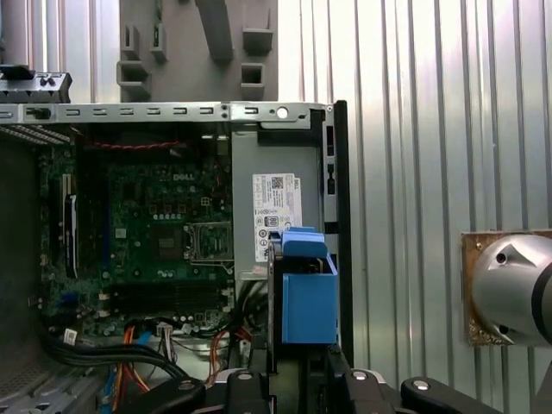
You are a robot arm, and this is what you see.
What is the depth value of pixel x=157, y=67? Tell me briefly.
Its depth is about 0.444 m.

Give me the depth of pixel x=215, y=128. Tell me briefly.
0.317 m from the camera.

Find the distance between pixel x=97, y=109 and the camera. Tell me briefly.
Roughly 0.281 m.

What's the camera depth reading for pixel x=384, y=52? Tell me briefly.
Looks like 0.471 m.

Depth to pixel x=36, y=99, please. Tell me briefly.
Roughly 0.319 m from the viewpoint.

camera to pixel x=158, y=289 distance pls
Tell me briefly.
It's roughly 0.429 m from the lens.

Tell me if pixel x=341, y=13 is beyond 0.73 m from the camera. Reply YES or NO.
NO

